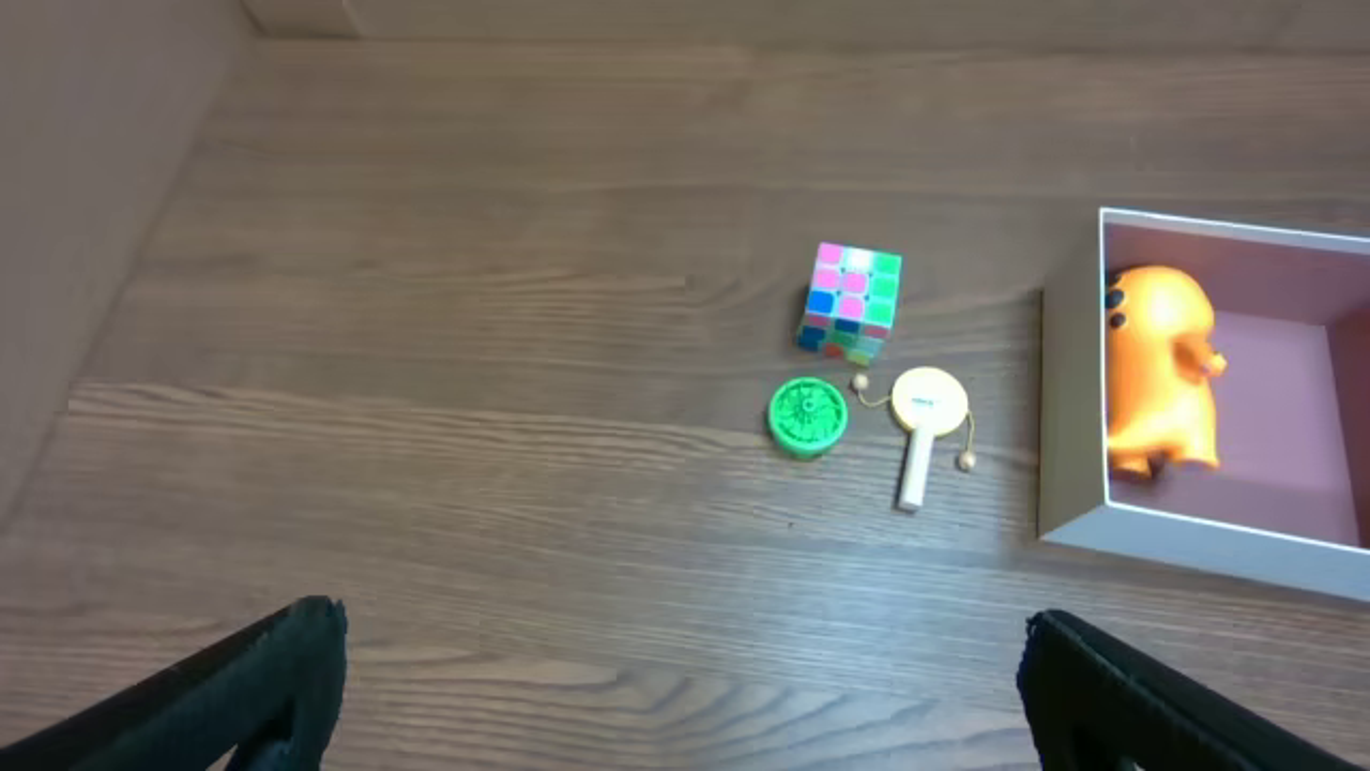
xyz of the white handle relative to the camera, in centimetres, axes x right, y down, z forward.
15.4, 3.5, 46.0
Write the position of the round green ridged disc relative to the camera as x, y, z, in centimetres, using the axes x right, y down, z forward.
7.7, 1.8, 46.0
